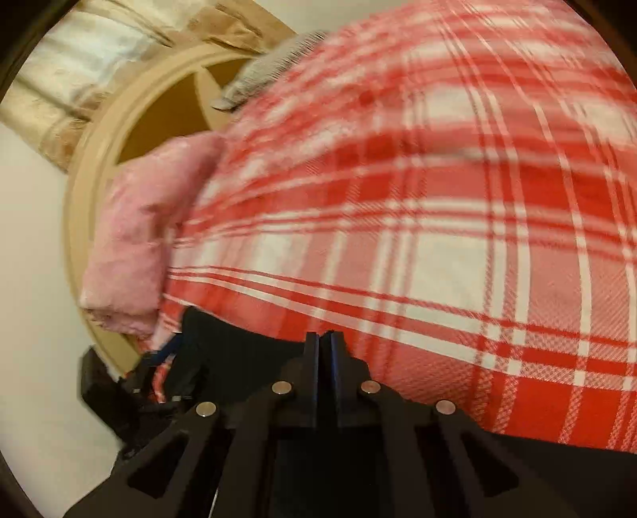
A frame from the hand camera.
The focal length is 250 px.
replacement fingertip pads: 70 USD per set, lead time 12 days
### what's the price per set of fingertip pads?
70 USD

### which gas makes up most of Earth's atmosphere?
nitrogen

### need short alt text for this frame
Black gripper beside a bed with checked bedding

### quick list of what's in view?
plaid bedding, pink pillow, curved headboard, curtain, dark fabric, black gripper

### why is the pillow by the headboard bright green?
It's not green, the pillow there is pink.

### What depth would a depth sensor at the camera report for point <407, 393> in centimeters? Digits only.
10.7

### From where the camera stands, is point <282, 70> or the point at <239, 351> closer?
point at <239, 351>

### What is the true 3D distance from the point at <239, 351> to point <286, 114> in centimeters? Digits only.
41.5

